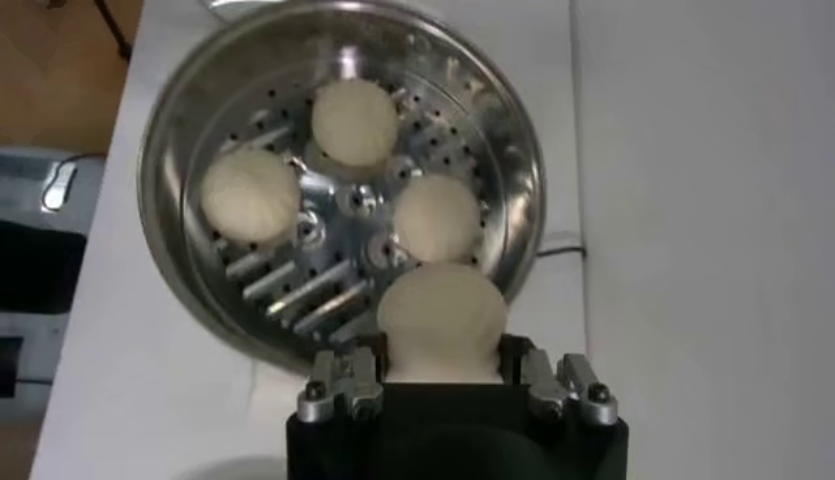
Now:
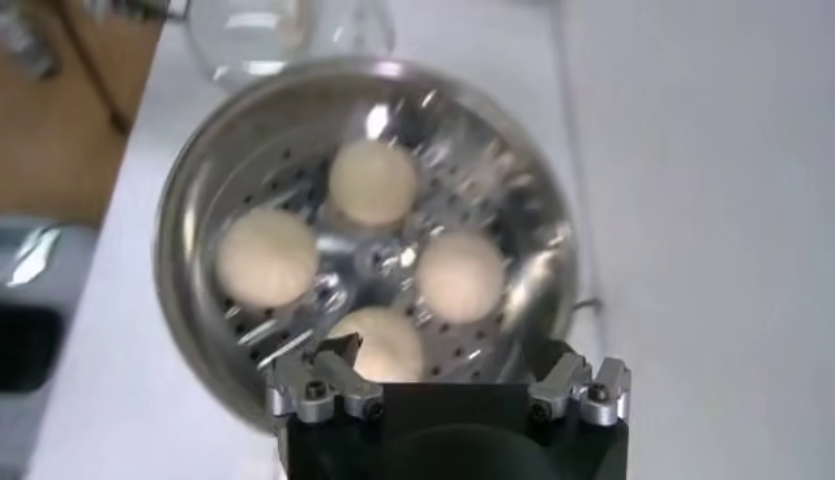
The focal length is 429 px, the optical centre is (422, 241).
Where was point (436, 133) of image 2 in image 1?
[420, 73]
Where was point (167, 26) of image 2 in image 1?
out of view
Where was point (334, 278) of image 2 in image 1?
[316, 216]
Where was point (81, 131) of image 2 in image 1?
[90, 61]
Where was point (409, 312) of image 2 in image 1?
[386, 250]
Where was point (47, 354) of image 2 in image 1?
[73, 278]
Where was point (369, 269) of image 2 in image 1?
[349, 208]
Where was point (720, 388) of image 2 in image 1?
[698, 334]
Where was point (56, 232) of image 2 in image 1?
[73, 166]
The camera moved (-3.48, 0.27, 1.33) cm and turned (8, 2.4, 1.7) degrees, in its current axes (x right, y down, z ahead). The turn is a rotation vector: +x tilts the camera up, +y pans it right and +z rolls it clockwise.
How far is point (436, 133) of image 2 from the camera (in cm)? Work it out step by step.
Match in image 1: (420, 73)
Lens distortion: small
Corrected for the turn = (420, 73) rotated by (-8, -2.4, -1.7) degrees = (399, 139)
Disparity in x = 399 − 436 = -37 px
Pixels from centre = 399 − 422 = -23 px
Depth = (focal length × move right − pixels from centre × move ahead) ÷ disparity = (429 × (-3.48) − (-23) × 1.33) ÷ (-37) = (-1492.92 − (-30.59)) ÷ (-37) = -1462.33 ÷ (-37) = 39.5 cm
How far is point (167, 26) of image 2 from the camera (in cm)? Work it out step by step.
Match in image 1: out of view, so can't triangulate
Estimated depth ≈ 57.5 cm
